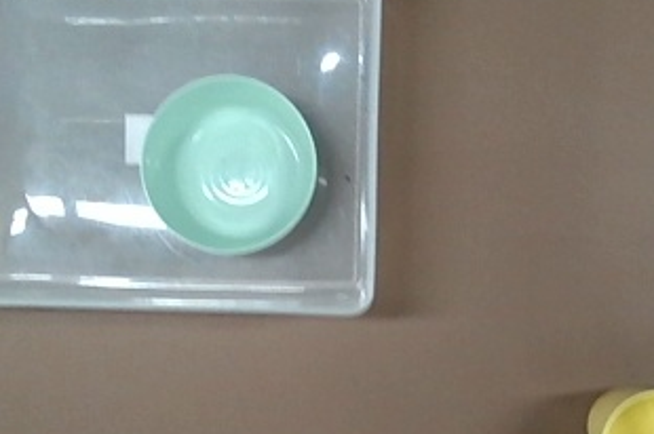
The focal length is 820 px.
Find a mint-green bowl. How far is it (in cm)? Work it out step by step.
Location: (226, 159)
Edge pixels: (228, 76), (228, 253)
Size in the image = 253 - 76 = 177 px
True size ≈ 12.3 cm
Distance = focal length × true size / size in the image = 820 × 12.3 / 177 = 57.0 cm
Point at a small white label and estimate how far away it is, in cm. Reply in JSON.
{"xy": [138, 125], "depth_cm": 59.4}
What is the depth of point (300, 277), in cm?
60.3
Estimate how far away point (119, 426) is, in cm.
60.5
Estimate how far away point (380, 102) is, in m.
0.594
